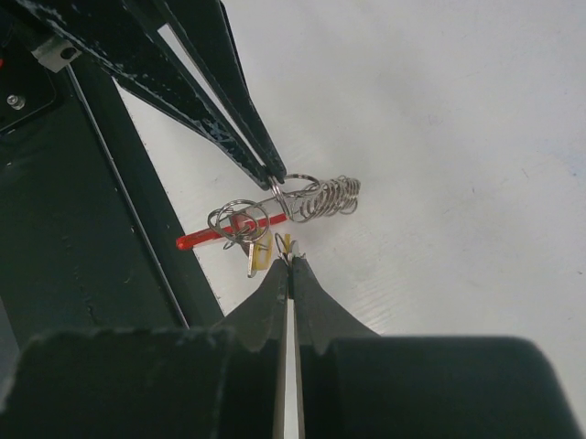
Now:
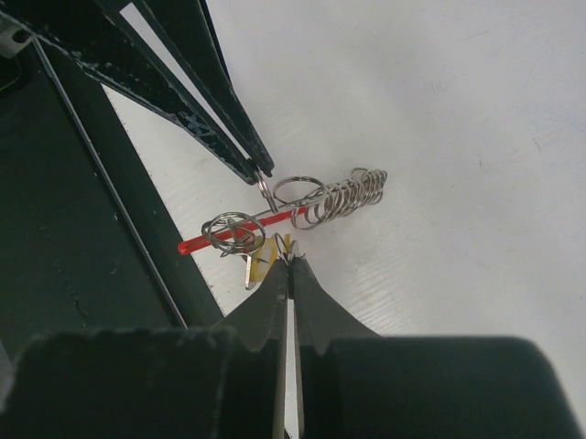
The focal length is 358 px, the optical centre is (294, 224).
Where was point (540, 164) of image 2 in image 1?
[529, 192]
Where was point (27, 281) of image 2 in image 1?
[45, 287]
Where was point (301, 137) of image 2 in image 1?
[307, 161]
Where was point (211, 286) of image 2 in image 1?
[218, 298]
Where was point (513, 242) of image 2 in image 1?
[504, 264]
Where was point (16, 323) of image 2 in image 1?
[32, 326]
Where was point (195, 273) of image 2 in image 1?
[204, 284]
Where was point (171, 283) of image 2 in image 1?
[181, 293]
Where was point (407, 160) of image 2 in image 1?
[405, 185]
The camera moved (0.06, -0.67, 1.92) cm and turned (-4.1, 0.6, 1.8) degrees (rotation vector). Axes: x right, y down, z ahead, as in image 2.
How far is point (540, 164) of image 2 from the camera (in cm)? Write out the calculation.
In image 1: (529, 192)
Lens distortion: small
Without the rotation = (529, 192) rotated by (4.1, -0.6, -1.8) degrees = (524, 159)
Disparity in x = 524 − 540 = -16 px
Pixels from centre = 524 − 294 = 230 px
Depth = (focal length × move right − pixels from centre × move ahead) ÷ disparity = (358 × 0.06 − 230 × 1.92) ÷ (-16) = (21.48 − 441.6) ÷ (-16) = -420.12 ÷ (-16) = 26.3 cm
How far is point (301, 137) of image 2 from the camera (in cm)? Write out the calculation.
In image 1: (307, 161)
Lens distortion: small
Without the rotation = (307, 161) rotated by (4.1, -0.6, -1.8) degrees = (301, 134)
Disparity in y = 134 − 137 = -3 px, too small to triangulate
Estimated depth ≈ 27.7 cm
